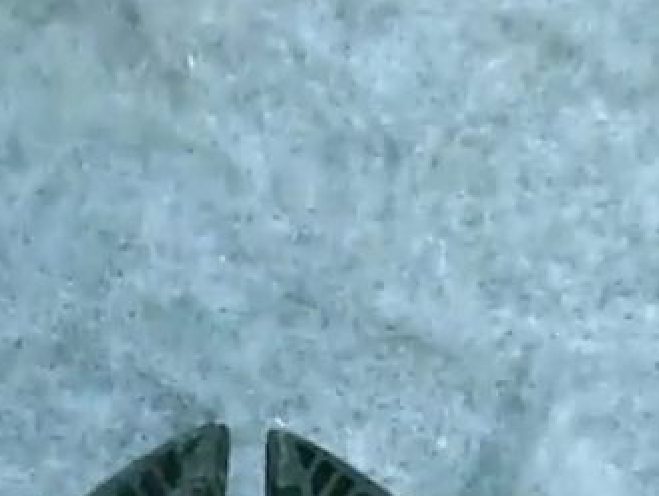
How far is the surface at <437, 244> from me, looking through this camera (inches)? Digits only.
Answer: 5.5
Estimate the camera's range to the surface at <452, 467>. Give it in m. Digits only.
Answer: 0.134
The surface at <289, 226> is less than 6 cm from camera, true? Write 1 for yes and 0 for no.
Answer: 0
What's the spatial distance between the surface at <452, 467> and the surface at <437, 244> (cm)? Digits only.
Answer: 3.4
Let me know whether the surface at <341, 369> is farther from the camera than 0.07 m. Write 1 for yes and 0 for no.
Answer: 1
